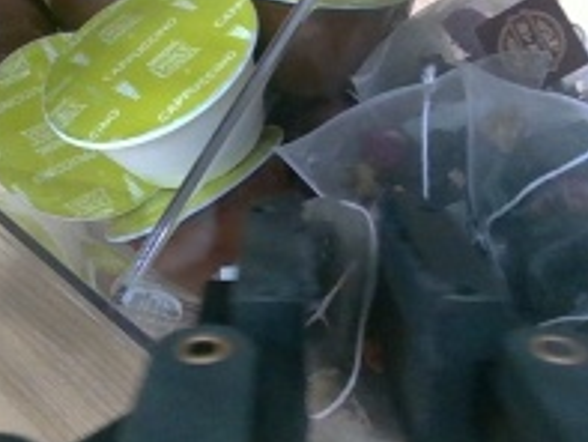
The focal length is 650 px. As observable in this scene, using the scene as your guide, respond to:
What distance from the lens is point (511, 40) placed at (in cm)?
14.5

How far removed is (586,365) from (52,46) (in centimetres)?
15.5

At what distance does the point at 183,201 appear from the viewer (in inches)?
5.31

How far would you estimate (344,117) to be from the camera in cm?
13.9

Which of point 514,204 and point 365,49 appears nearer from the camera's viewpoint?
point 514,204

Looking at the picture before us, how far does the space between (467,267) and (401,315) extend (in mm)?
10

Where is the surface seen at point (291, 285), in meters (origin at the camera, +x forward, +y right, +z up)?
(0.080, 0.000, -0.008)

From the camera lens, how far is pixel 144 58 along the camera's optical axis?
5.68 inches

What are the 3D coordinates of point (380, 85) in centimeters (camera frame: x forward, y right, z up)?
(14.6, 1.9, 3.1)

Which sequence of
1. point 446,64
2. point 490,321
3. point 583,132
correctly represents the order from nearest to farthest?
point 490,321 → point 583,132 → point 446,64

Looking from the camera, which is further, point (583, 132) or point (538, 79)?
point (538, 79)

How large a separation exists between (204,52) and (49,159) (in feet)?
0.159

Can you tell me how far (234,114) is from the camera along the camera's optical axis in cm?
13.5

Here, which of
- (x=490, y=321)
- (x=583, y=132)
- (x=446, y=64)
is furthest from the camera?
(x=446, y=64)

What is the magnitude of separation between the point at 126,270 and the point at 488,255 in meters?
0.075

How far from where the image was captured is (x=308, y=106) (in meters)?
0.148

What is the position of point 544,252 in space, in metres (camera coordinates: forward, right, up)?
(0.124, 0.048, -0.006)

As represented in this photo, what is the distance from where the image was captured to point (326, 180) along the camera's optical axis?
0.454 ft

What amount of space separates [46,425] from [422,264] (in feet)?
0.496

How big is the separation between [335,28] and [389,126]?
0.093ft

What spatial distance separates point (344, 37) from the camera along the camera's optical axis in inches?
5.85

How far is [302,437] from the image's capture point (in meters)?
0.073

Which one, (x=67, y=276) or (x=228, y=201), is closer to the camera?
(x=67, y=276)
